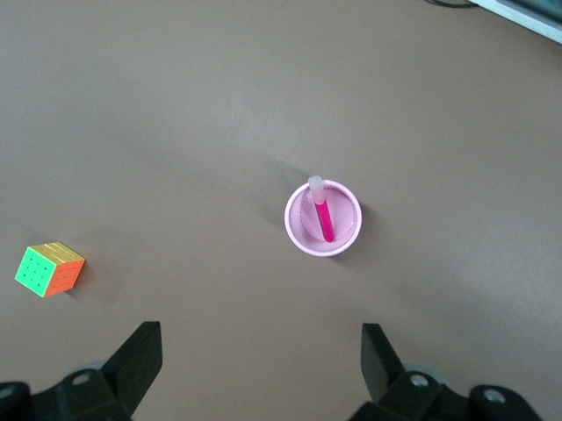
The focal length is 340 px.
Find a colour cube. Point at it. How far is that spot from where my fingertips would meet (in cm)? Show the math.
Where the fingertips would meet: at (262, 342), depth ≈ 16.4 cm
Colour cube: at (51, 269), depth ≈ 51.6 cm
Ahead = object depth − fingertip depth = 51.6 − 16.4 = 35.2 cm
Right of the fingertips ≈ -34.5 cm
Down from the fingertips ≈ 2.3 cm
Straight-line distance = √(ahead² + right² + down²) = √(35.2² + (-34.5)² + 2.3²) = 49.3 cm
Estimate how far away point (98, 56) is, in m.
0.55
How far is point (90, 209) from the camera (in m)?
0.56
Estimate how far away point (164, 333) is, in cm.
54.7
